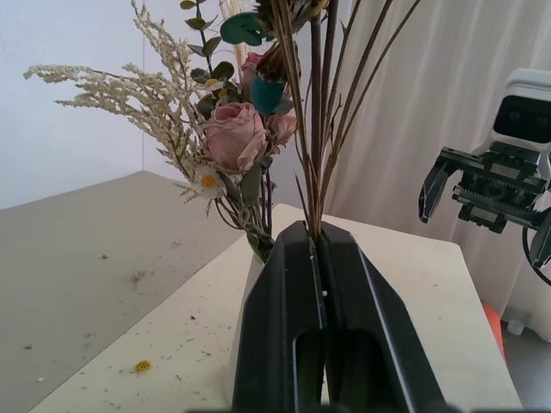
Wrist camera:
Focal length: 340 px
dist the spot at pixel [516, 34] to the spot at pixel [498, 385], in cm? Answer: 137.5 cm
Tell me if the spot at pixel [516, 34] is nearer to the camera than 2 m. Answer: yes
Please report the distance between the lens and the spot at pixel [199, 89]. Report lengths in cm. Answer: 18.7 cm
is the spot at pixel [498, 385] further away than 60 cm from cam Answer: no
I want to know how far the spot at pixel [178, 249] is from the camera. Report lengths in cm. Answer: 51.9 cm
